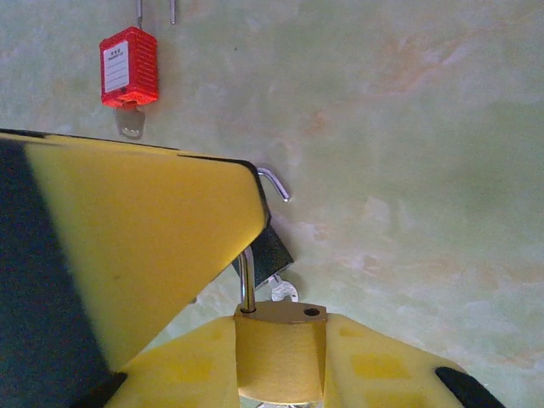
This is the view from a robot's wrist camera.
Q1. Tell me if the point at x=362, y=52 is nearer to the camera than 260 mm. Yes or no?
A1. Yes

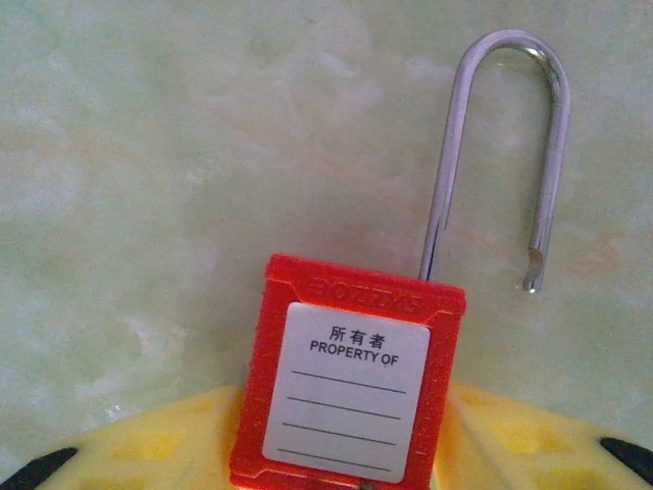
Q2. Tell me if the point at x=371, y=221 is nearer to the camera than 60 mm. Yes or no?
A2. No

